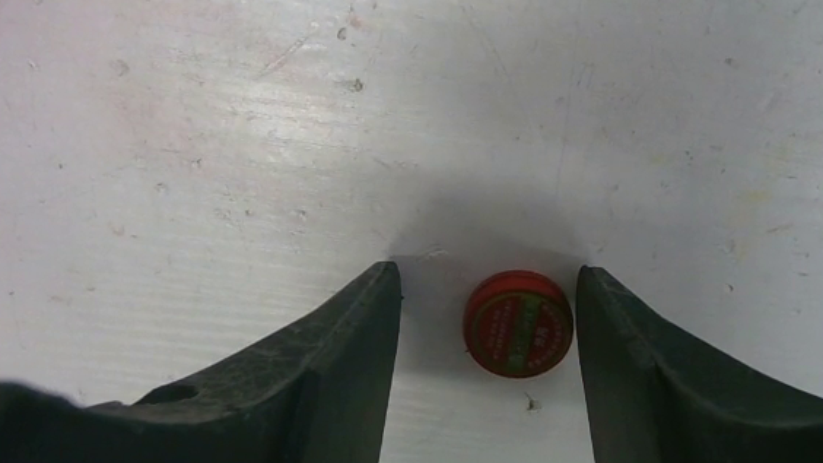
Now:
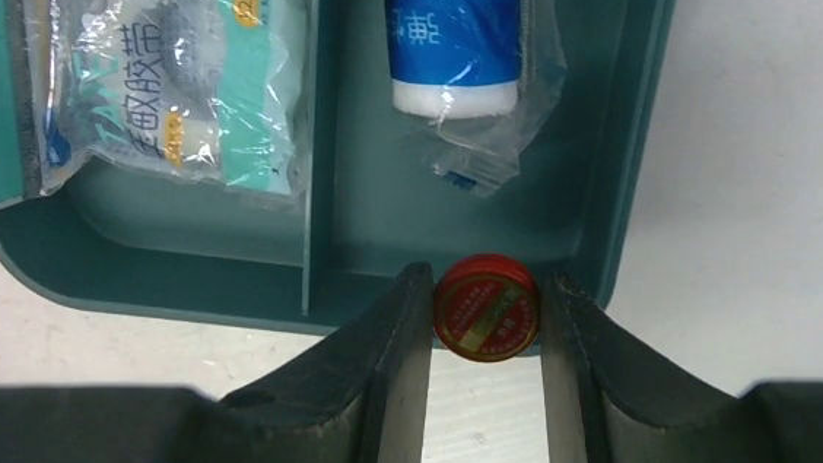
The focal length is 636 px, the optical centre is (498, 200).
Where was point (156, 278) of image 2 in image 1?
out of view
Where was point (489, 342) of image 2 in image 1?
moved
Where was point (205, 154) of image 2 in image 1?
out of view
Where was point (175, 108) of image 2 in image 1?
out of view
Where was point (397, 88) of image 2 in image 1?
out of view
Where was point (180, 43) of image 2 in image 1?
out of view
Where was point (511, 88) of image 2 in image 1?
out of view
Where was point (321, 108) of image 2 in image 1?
out of view
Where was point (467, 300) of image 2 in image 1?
moved
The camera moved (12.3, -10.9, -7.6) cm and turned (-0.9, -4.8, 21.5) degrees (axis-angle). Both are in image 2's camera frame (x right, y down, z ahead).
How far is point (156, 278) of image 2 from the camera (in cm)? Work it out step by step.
Match in image 1: out of view, so can't triangulate
Depth by eye: about 17.3 cm
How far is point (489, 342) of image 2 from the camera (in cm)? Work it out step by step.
Match in image 1: it moved, so can't triangulate
Depth by eye: about 14.3 cm
